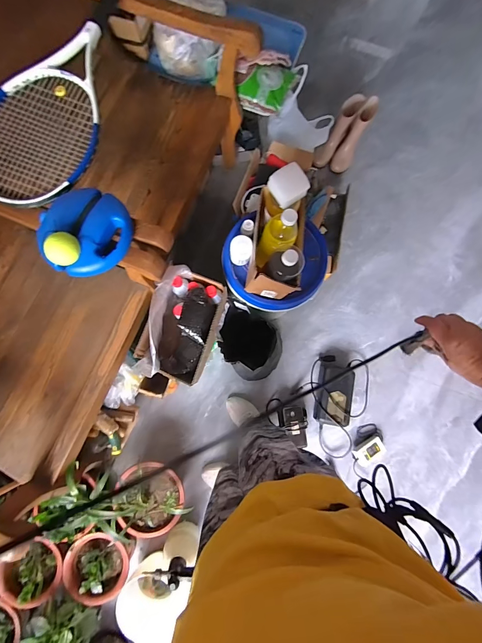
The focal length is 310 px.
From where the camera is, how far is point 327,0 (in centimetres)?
150.8

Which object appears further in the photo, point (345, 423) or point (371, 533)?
point (345, 423)

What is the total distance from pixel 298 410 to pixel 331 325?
369mm

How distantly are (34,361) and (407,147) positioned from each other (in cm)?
166.2

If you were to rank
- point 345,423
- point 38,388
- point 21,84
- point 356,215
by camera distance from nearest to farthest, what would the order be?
point 21,84
point 38,388
point 345,423
point 356,215

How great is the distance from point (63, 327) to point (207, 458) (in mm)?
710

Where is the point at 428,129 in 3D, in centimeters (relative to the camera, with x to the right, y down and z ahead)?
(88.3, -90.1, 144.4)

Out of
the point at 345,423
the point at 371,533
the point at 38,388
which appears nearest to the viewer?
the point at 371,533

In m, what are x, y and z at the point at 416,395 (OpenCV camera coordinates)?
(0.692, 0.292, 1.213)

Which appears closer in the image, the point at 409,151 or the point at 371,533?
the point at 371,533

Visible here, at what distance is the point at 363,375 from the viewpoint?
48.19 inches

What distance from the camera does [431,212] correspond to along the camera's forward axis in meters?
1.337

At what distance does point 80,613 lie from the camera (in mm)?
974

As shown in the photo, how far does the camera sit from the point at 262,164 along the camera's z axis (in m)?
1.133

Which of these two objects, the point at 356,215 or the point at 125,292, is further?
the point at 356,215

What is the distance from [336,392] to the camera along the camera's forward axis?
1130 mm

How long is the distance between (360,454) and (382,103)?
1546 mm

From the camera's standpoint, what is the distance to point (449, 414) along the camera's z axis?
118.0 centimetres

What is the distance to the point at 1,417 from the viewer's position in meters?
0.854

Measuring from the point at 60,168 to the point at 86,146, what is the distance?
7.8cm

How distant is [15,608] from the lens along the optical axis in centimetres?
99.2

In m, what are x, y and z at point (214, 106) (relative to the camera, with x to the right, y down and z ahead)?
(-0.085, -0.678, 0.970)

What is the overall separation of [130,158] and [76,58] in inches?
10.41
